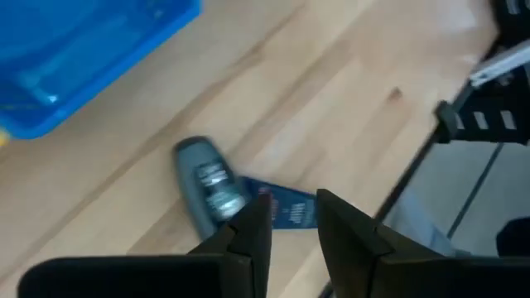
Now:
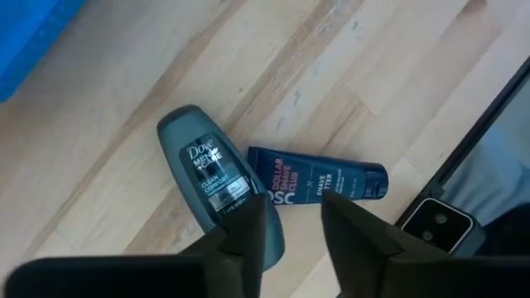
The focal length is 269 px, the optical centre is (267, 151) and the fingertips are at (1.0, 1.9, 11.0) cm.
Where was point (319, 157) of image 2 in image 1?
[293, 190]
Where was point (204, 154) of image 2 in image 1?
[210, 175]
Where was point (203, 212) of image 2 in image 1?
[205, 222]
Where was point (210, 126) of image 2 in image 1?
[217, 154]
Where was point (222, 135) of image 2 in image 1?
[225, 162]
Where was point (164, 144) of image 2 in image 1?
[178, 163]
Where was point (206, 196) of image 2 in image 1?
[209, 209]
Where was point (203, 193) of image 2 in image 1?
[207, 206]
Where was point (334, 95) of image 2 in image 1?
[305, 143]
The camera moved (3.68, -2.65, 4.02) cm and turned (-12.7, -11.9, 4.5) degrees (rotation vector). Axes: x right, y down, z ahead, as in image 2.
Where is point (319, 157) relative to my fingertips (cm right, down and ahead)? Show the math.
In image 1: (293, 190)
Lens distortion: small
Without the rotation = (293, 190) rotated by (12.7, 11.9, -4.5) degrees = (352, 126)
Shift in x = 352 - 319 = 33 px
Pixels from centre = 352 - 267 = 85 px
Depth = (focal length * move right - pixels from centre * move ahead) / shift = (269 * 3.68 - 85 * 4.02) / 33 = (989.92 - 341.7) / 33 = 648.22 / 33 = 19.6 cm
Right of the camera = (x - centre x) * depth / focal length = (319 - 267) * 19.6 / 269 = 3.8 cm
Down from the camera = (y - centre y) * depth / focal length = (157 - 151) * 19.6 / 269 = 0.4 cm
From the fingertips = (right, down, depth) - fingertips = (3.8, 0.4, 19.6) - (1.0, 1.9, 11.0) = (2.8, -1.5, 8.6) cm
Is that point where the fingertips would close? no
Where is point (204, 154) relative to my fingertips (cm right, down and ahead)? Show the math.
In image 1: (210, 175)
Lens distortion: small
Without the rotation = (210, 175) rotated by (12.7, 11.9, -4.5) degrees = (266, 117)
Shift in x = 266 - 204 = 62 px
Pixels from centre = 266 - 267 = -1 px
Depth = (focal length * move right - pixels from centre * move ahead) / shift = (269 * 3.68 - (-1) * 4.02) / 62 = (989.92 - (-4.02)) / 62 = 993.94 / 62 = 16.0 cm
Right of the camera = (x - centre x) * depth / focal length = (204 - 267) * 16.0 / 269 = -3.7 cm
Down from the camera = (y - centre y) * depth / focal length = (154 - 151) * 16.0 / 269 = 0.2 cm
From the fingertips = (right, down, depth) - fingertips = (-3.7, 0.2, 16.0) - (1.0, 1.9, 11.0) = (-4.7, -1.7, 5.0) cm
Is that point where the fingertips would close? no
